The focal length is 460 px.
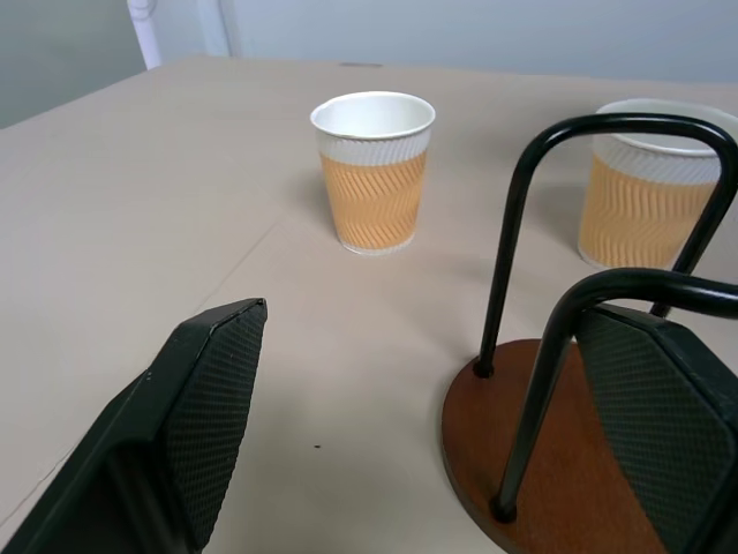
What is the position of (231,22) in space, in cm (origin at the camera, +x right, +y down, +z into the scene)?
(-25.7, -47.4, 82.3)

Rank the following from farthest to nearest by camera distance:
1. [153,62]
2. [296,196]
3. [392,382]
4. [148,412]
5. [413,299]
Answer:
[153,62], [296,196], [413,299], [392,382], [148,412]

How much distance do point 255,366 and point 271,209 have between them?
0.864 feet

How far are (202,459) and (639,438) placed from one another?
0.241 feet

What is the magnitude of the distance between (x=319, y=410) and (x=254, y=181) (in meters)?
0.24

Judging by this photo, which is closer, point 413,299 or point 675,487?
point 675,487

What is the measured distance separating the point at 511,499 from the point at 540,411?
0.05m

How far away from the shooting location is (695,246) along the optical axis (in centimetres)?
14.5

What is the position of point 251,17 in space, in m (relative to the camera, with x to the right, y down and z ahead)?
(-0.213, -0.470, 0.802)

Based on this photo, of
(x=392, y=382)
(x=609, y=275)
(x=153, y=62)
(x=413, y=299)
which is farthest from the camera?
(x=153, y=62)

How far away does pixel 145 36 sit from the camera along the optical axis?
87.0 centimetres

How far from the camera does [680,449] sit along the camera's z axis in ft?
0.22

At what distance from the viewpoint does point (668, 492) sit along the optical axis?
0.230ft

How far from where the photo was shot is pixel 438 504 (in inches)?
6.82

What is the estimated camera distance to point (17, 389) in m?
0.22

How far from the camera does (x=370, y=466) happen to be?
7.28 inches

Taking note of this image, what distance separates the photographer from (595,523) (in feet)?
0.52

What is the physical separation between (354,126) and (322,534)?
23.0cm

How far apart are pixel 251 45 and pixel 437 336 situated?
799 mm

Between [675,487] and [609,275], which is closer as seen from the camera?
[675,487]

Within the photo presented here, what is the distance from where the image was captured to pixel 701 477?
0.06m

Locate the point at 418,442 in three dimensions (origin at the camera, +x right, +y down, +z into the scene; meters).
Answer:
(0.020, 0.070, 0.193)

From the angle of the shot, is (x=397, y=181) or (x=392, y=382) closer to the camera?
(x=392, y=382)
